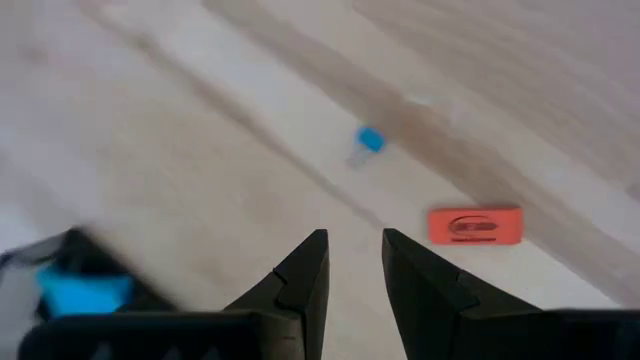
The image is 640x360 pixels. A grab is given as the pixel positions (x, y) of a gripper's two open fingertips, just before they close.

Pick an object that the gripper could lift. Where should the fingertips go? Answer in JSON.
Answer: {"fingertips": [[473, 187], [475, 259]]}

